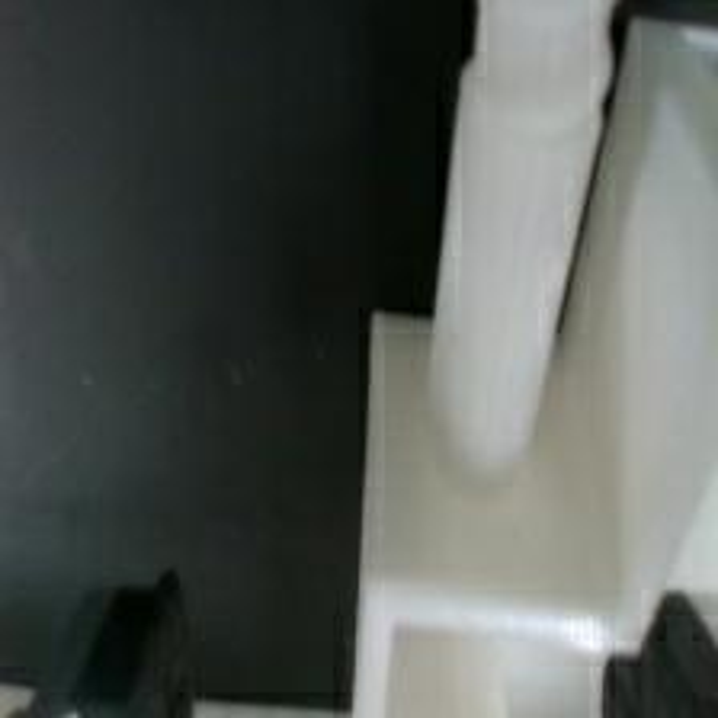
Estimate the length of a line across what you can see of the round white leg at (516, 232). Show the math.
Actual span ≈ 1.4 cm
Opposite edges: (447, 222), (574, 242)
Span in the image = sqrt((574 - 447)^2 + (242 - 222)^2) = 129 px
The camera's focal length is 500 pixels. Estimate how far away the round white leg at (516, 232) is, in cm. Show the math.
Depth = focal length * actual span / span in the image = 500 * 1.4 / 129 = 5.4 cm
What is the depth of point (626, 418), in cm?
6.5
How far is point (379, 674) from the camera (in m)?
0.071
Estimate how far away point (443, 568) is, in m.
0.066
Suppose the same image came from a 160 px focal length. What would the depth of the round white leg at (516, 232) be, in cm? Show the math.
Depth = focal length * actual span / span in the image = 160 * 1.4 / 129 = 1.7 cm
